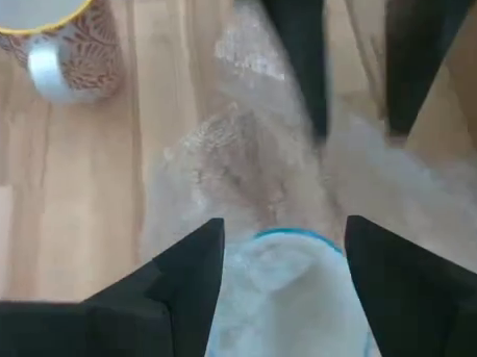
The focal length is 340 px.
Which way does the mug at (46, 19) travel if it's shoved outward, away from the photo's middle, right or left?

Left.

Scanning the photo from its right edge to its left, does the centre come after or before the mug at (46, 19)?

Before.

